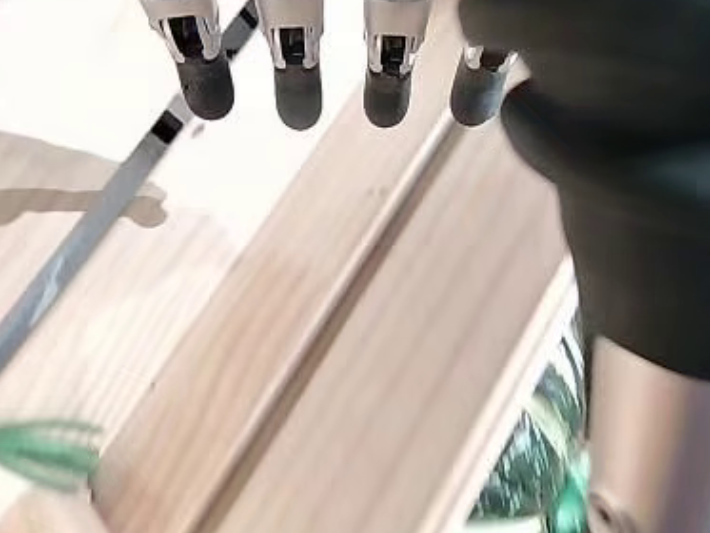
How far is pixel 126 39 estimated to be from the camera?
215 millimetres

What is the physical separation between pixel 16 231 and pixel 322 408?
127 mm

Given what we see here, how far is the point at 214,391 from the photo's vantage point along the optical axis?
0.24 meters

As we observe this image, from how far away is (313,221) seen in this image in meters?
0.26

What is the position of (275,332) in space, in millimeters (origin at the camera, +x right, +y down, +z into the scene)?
(-32, 27, 242)

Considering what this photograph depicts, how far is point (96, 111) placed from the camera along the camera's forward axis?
217 millimetres

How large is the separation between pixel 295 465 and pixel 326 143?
14.7 cm

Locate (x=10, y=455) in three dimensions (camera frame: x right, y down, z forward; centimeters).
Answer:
(-12.7, 7.0, 22.2)

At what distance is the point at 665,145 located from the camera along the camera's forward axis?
5.3 centimetres

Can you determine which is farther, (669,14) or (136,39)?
(136,39)

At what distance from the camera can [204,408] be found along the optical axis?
0.24 meters

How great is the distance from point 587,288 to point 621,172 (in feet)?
0.06

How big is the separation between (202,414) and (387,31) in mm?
164

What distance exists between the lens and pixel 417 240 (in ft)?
0.75

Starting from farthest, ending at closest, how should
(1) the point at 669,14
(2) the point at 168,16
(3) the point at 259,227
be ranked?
1. (3) the point at 259,227
2. (2) the point at 168,16
3. (1) the point at 669,14

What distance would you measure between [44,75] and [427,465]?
181mm

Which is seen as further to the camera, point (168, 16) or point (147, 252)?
point (147, 252)

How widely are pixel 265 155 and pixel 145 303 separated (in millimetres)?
83

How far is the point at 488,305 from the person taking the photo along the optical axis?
200 mm

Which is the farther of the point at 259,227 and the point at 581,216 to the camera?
the point at 259,227

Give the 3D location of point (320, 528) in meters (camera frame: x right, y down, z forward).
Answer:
(-0.011, 0.082, 0.190)

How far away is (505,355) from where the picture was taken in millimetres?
189

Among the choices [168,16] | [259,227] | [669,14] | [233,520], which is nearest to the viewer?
[669,14]
